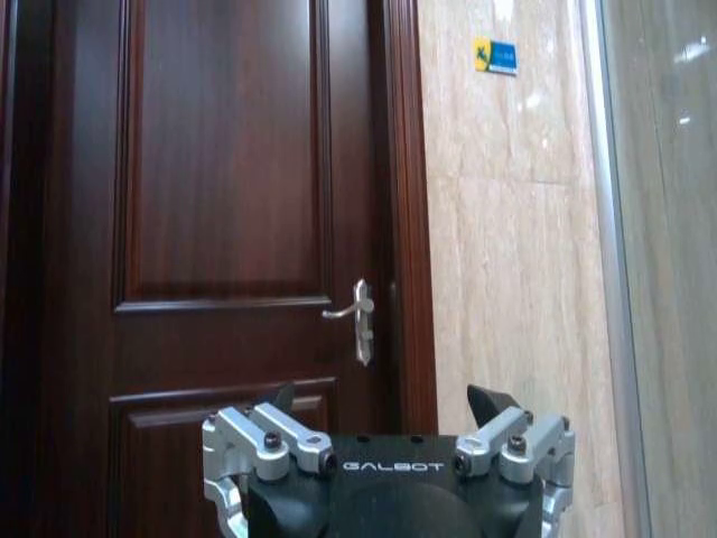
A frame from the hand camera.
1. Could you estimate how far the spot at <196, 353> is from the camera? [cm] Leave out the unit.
75.3
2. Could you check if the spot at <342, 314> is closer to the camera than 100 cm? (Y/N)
Y.
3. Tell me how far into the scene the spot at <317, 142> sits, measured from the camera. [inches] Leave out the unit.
34.6
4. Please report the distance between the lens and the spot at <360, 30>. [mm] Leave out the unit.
936
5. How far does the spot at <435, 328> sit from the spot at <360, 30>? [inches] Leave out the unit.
23.4
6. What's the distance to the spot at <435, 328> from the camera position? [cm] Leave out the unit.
80.2
